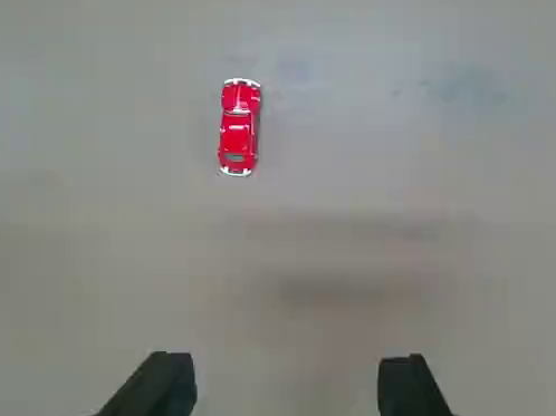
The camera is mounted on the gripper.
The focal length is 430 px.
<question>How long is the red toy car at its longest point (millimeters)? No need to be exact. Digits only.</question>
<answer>116</answer>
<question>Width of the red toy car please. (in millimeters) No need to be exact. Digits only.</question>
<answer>42</answer>
